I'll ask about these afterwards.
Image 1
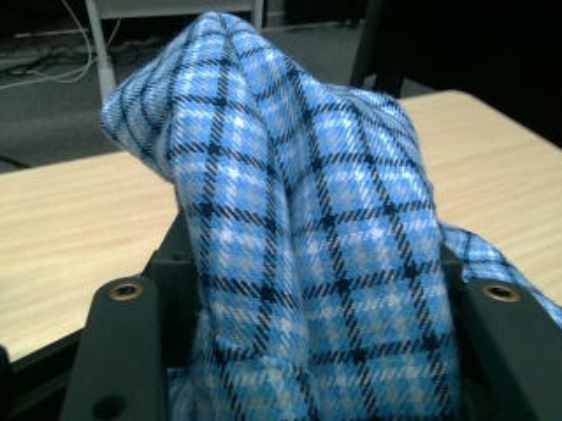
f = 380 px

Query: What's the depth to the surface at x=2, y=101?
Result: around 153.8 cm
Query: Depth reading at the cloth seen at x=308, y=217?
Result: around 6.6 cm
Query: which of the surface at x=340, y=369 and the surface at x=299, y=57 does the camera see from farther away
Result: the surface at x=299, y=57
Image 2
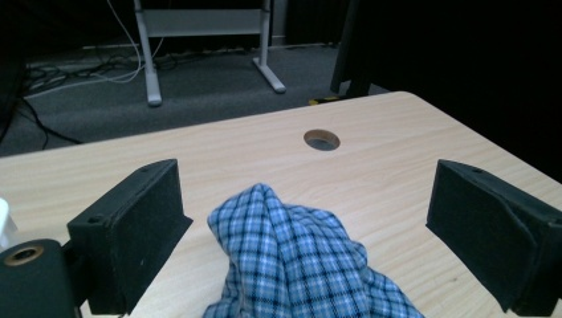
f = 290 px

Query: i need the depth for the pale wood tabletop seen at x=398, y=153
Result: around 39.1 cm
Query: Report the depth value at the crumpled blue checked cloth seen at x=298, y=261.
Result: around 15.3 cm
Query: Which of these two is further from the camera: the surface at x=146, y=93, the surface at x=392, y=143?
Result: the surface at x=146, y=93
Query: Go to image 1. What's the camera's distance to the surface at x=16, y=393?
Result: around 6.0 cm
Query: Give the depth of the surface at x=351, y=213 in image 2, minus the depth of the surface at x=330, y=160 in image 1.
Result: 23.3 cm
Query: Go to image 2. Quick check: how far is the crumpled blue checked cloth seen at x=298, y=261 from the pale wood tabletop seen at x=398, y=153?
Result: around 28.9 cm
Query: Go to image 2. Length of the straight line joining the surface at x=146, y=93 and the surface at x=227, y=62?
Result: around 66.2 cm
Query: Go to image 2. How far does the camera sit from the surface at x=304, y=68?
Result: around 215.4 cm
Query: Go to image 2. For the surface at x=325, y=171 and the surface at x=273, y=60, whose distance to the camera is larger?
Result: the surface at x=273, y=60
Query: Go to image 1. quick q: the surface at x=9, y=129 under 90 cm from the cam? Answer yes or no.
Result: no
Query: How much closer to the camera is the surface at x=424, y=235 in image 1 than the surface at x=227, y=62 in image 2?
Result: 202.9 cm
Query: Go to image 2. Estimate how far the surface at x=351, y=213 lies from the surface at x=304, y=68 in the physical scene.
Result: around 200.0 cm
